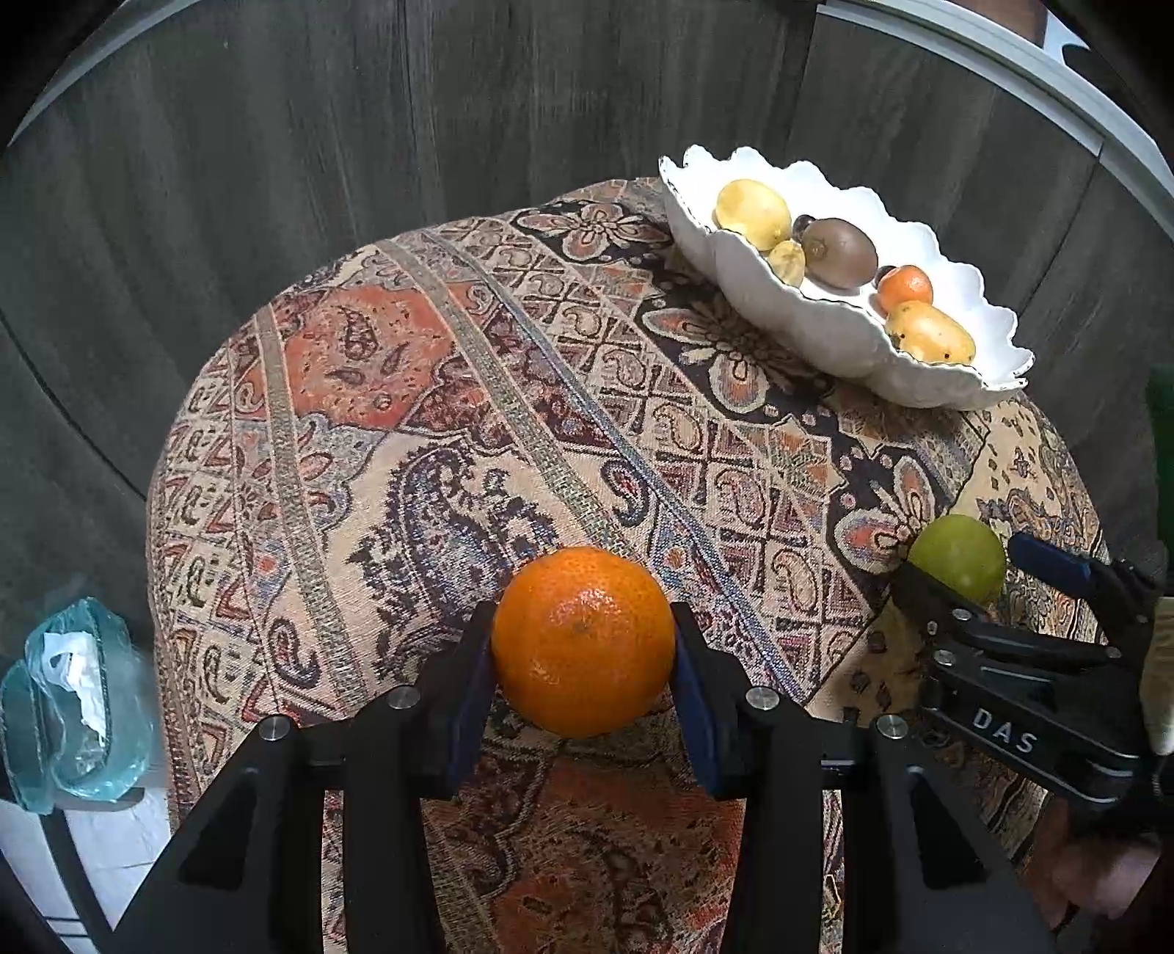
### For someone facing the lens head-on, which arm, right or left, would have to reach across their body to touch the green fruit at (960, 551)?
Right.

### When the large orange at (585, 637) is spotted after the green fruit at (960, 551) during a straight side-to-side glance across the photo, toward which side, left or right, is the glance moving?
Left.

